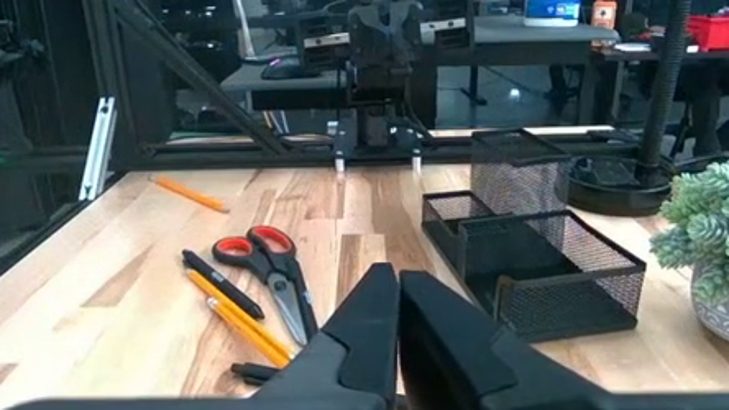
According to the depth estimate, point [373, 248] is 51.9 cm from the camera.
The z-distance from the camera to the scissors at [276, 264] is 47.7 cm.
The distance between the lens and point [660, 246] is 38.5 cm.
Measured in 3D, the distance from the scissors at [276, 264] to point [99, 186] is 32.9 cm.
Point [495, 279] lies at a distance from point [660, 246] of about 13.1 cm.
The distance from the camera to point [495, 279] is 46.2 cm.
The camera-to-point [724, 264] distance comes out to 33.8 cm.
